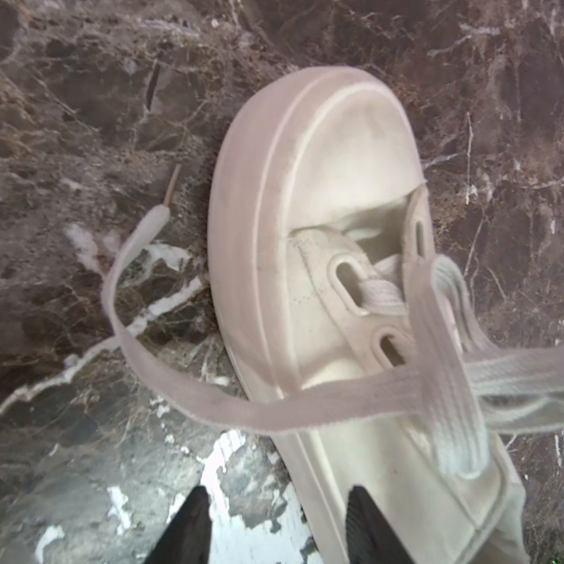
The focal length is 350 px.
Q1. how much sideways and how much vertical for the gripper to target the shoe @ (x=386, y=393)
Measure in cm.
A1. You'd go 3.8 cm right and 1.0 cm up.

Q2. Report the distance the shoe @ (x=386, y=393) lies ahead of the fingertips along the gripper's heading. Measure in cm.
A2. About 3.1 cm.

